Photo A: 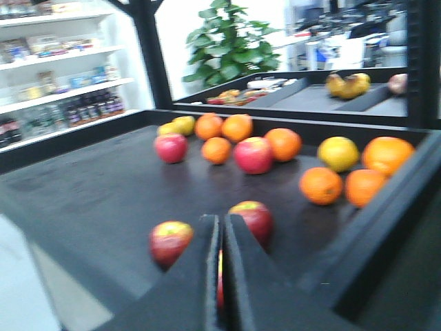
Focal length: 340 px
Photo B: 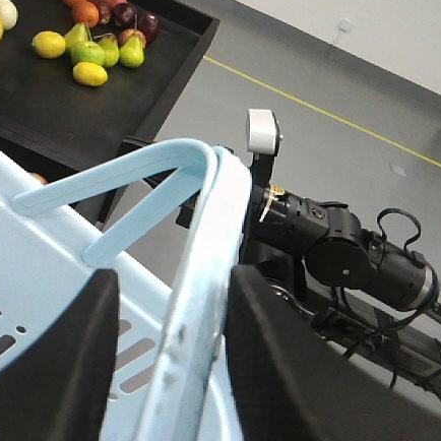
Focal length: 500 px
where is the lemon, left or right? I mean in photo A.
Right

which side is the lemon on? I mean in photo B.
Left

